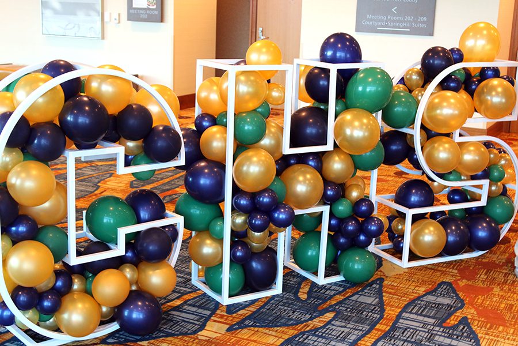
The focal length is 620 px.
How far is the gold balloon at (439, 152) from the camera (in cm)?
356.8
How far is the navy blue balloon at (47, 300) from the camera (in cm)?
256.2
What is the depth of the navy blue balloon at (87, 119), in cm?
247.7
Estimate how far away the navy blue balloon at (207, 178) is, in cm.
303.3
